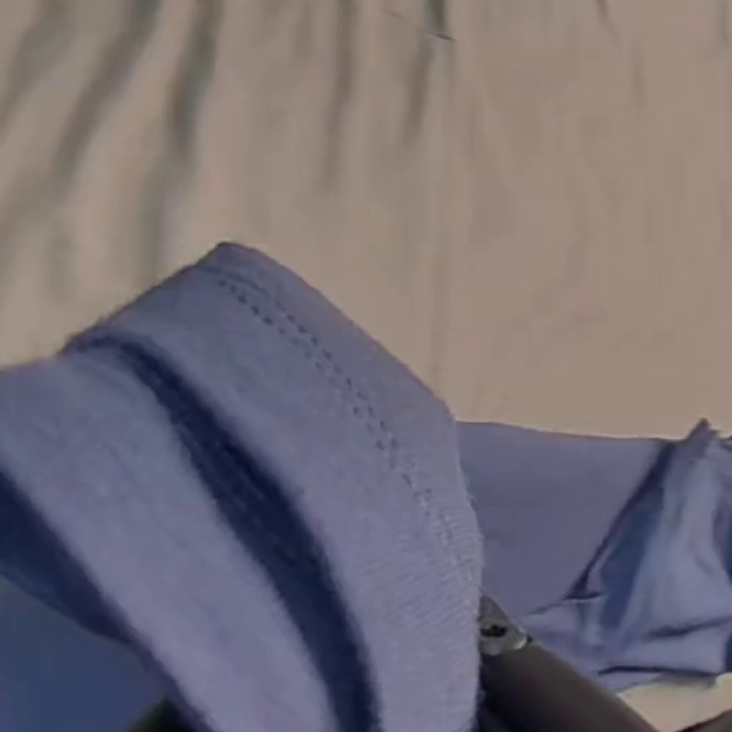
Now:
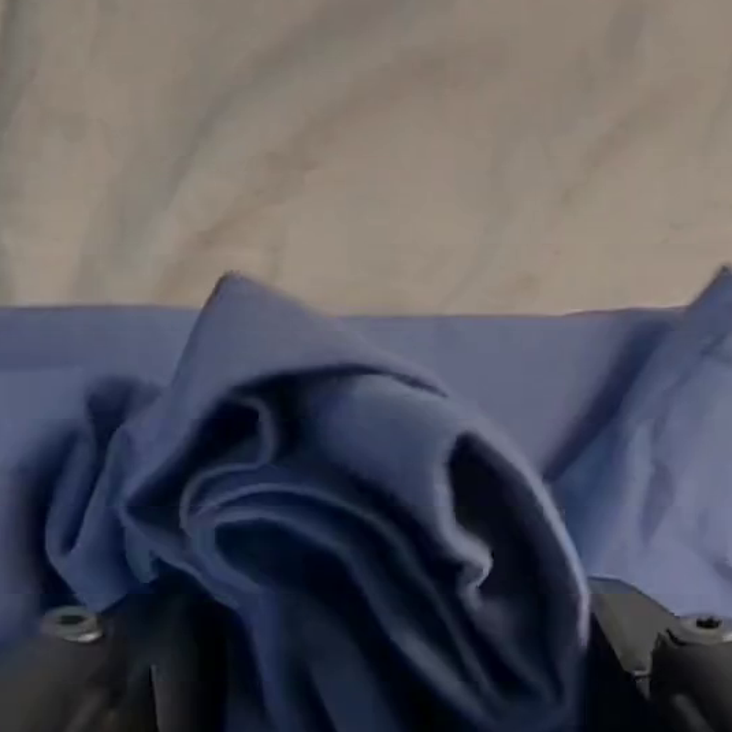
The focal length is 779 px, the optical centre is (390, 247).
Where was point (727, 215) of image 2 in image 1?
[680, 398]
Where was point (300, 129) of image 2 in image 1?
[530, 350]
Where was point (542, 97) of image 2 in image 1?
[614, 335]
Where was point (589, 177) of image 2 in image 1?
[632, 374]
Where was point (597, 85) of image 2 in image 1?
[637, 327]
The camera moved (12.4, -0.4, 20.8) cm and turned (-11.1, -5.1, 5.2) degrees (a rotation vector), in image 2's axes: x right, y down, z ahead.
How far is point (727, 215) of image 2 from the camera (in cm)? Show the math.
Match in image 1: (680, 398)
Lens distortion: too large to triangulate
Estimated depth: about 25.7 cm
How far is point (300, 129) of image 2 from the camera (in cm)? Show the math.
Match in image 1: (530, 350)
Lens distortion: small
Corrected for the turn = (530, 350) rotated by (11.1, 5.1, -5.2) degrees = (604, 183)
Shift in x = 604 - 300 = 304 px
Pixels from centre = 604 - 390 = 214 px
Depth = (focal length * move right - pixels from centre * move ahead) / shift = (779 * 12.4 - 214 * 20.8) / 304 = (9659.6 - 4451.2) / 304 = 5208.4 / 304 = 17.1 cm
